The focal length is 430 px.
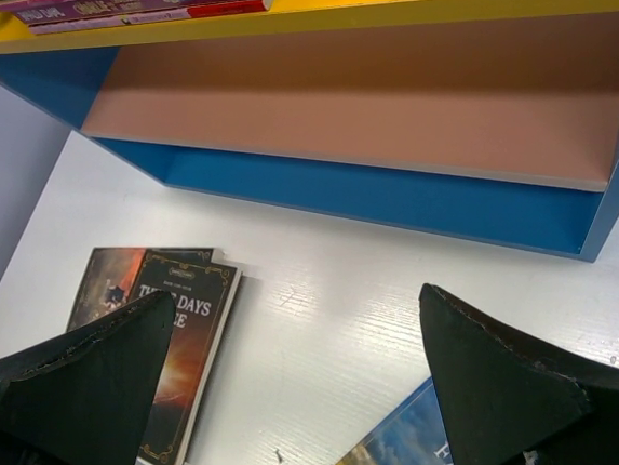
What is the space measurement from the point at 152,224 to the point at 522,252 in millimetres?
448

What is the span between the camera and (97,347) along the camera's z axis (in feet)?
0.316

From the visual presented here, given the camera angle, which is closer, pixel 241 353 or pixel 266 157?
pixel 241 353

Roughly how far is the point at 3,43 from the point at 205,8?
212 millimetres

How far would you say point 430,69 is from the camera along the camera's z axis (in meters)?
0.297

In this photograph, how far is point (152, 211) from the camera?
1.914ft

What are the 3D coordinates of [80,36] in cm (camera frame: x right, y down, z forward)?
(-14.1, -12.1, 26.3)

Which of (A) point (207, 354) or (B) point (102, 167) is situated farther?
(B) point (102, 167)

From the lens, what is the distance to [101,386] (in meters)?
0.097

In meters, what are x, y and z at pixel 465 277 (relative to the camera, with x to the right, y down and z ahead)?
(0.139, 0.040, 0.379)

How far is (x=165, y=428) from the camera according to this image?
419mm

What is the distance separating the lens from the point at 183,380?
430mm

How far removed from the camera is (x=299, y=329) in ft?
1.413

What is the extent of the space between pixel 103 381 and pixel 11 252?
0.781 m

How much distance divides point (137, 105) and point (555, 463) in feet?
1.512

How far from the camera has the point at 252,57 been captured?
0.383 m

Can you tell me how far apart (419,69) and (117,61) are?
0.355 meters

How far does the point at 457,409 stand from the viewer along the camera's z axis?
10.9cm

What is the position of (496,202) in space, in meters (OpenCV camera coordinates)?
(0.168, -0.027, 0.382)

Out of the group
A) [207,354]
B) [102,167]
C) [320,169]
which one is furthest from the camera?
[102,167]

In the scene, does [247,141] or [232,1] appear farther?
[247,141]

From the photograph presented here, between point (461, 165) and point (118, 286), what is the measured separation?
0.441 m

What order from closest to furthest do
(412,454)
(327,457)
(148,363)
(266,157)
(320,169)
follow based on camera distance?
(148,363), (412,454), (327,457), (320,169), (266,157)
